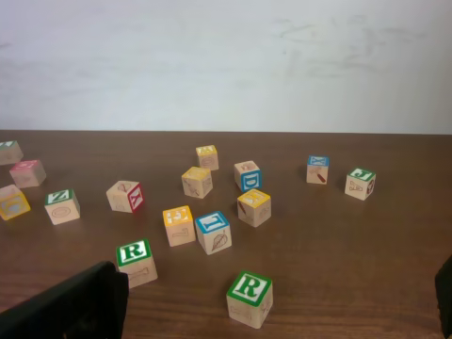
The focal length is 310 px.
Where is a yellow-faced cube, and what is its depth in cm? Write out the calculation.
Pixel: (253, 201)
Endpoints: (254, 189), (254, 226)
Apparent size = 226 − 189 = 37 px
Actual size ≈ 4.5 cm
Depth = focal length × actual size ÷ apparent size = 310 × 4.5 ÷ 37 = 37.7 cm
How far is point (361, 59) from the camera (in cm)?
55.3
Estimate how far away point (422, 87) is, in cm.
57.1
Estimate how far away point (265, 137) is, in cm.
60.6
